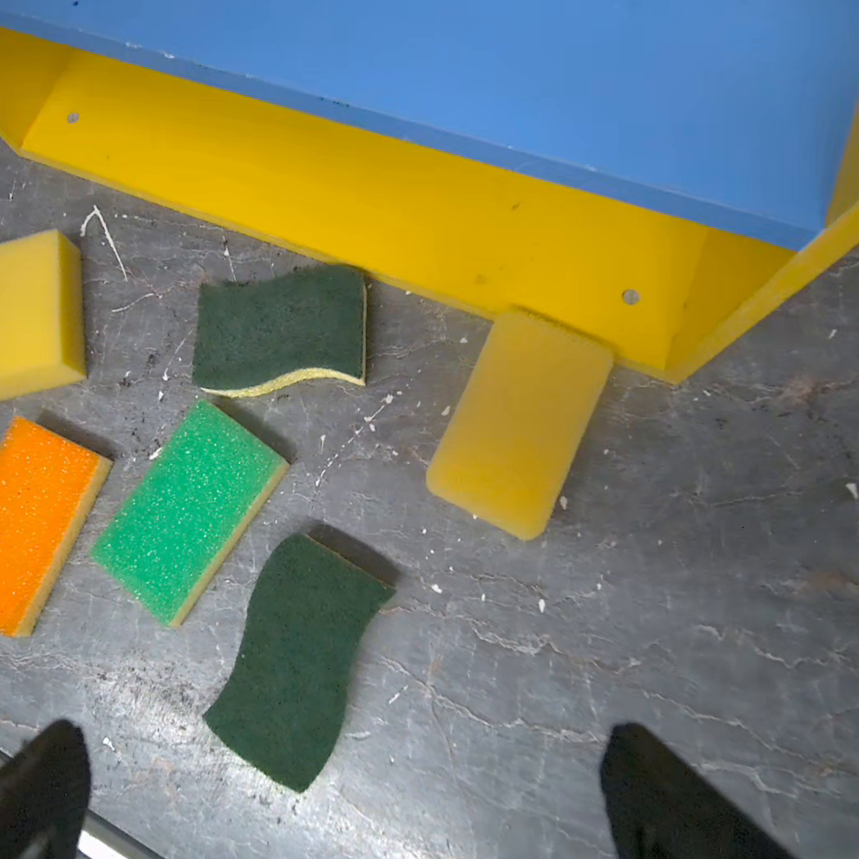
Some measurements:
1. Pushed sideways the short way to the frame's border, which border does the bright green sponge at [177, 528] hit, left or right?
left
2. After a quarter turn clockwise, is the yellow sponge at [526, 405] below or above the orange sponge at [7, 552]?
below
3. If the bright green sponge at [177, 528] were shoved sideways into the yellow sponge at [526, 405], which side of the bright green sponge at [177, 528] would take the hit, right or left, as the camera sees it?
right
